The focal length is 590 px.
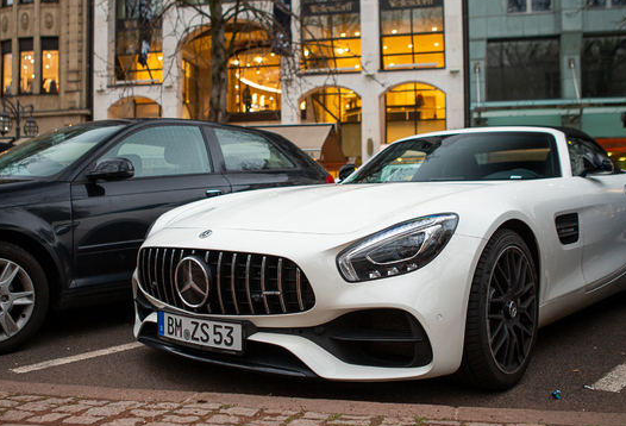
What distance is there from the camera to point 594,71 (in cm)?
2176

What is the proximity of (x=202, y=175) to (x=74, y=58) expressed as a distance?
2327 centimetres

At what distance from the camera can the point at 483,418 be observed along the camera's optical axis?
2269 millimetres

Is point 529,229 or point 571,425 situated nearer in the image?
point 571,425

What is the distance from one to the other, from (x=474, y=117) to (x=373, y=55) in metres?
4.55

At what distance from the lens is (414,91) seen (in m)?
23.4

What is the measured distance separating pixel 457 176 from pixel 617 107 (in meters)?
20.7

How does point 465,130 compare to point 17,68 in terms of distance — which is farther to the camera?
point 17,68

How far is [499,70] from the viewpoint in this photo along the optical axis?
72.5 feet

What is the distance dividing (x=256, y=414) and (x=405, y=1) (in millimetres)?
22448

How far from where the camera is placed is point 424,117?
23344 mm

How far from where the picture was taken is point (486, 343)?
8.52 feet

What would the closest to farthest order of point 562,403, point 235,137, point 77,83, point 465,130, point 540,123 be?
point 562,403
point 465,130
point 235,137
point 540,123
point 77,83

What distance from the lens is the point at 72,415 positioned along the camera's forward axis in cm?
233

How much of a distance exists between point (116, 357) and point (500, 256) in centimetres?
230

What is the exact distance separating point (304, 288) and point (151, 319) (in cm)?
100

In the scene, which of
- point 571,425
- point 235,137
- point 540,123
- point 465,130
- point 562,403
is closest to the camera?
point 571,425

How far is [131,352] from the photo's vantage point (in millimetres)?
3610

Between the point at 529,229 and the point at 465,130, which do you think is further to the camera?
the point at 465,130

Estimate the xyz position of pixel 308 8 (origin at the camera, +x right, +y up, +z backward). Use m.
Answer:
(-0.16, 7.89, -22.88)

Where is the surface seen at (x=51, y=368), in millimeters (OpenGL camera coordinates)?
(-1486, -884, -3341)

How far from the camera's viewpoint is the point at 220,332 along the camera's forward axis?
2716 millimetres

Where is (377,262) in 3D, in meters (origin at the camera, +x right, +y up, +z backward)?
(0.28, -0.21, -2.51)
